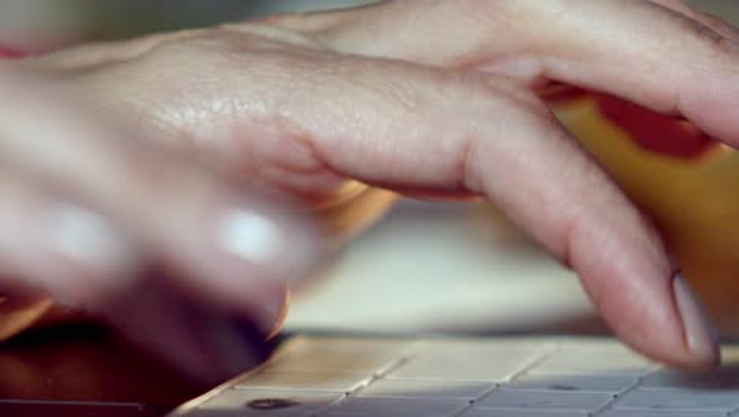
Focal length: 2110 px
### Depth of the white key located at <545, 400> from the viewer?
~230 mm.

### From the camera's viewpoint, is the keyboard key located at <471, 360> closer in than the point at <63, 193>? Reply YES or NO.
NO.

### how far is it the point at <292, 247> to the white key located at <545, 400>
~76 mm.

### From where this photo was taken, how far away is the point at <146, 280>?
~163 mm.

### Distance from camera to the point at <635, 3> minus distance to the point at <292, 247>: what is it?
~101 mm.

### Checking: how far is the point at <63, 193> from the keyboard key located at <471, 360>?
~94 mm.

